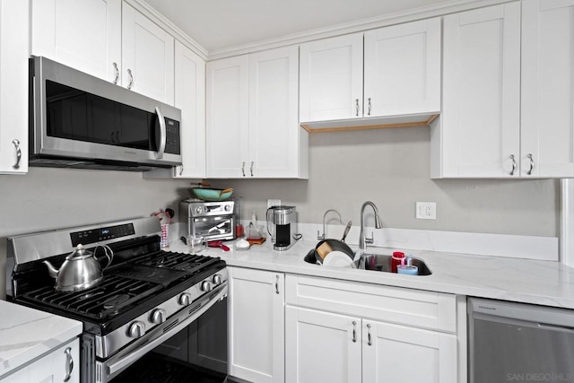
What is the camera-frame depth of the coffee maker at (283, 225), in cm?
190.1
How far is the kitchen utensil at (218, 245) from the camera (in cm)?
195.2
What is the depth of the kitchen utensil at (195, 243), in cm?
195.1
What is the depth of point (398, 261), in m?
1.67
